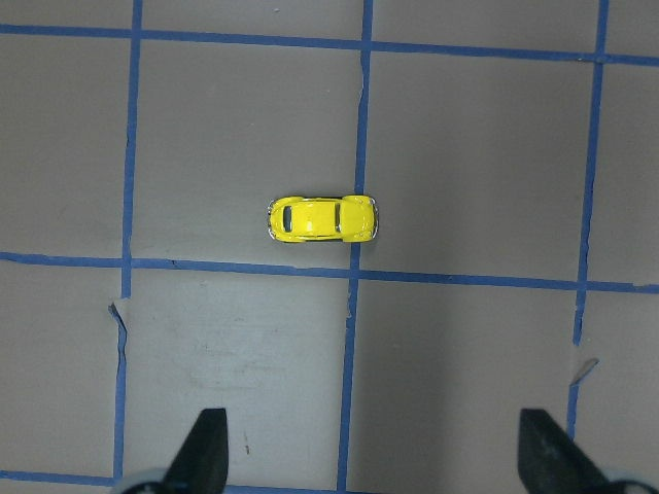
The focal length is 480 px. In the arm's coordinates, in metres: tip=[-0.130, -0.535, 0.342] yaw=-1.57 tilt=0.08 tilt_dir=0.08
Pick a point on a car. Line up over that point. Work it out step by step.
Car: pixel (299, 218)
Going straight down, the gripper lands at: (346, 294)
Offset right in the image ≈ -0.047 m
Offset up in the image ≈ 0.079 m
Image right, in the arm's axes = (cos(yaw), sin(yaw)) = (cos(-1.57), sin(-1.57)) = (0.001, -1.000)
Image up, in the arm's axes = (-sin(yaw), cos(yaw)) = (1.000, 0.001)
Move = offset right × image right + offset up × image up = -0.047 × (0.001, -1.000) + 0.079 × (1.000, 0.001) = (0.079, 0.047) m
New position = tip + move = (-0.130, -0.535) + (0.079, 0.047) = (-0.051, -0.488) m
Length of the move = √(0.079² + 0.047²) = 0.092 m
Lined up before moving (within 0.02 m)? 0.092 ≥ 0.02, so no
